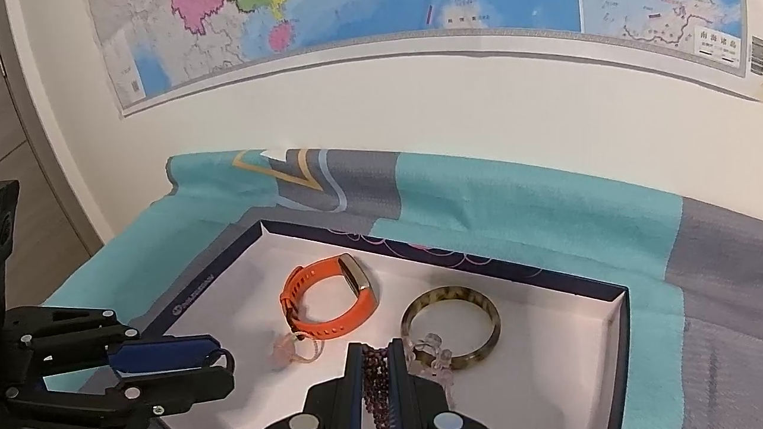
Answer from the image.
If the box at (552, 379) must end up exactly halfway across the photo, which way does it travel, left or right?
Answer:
left
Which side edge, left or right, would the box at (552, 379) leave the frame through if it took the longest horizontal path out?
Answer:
left
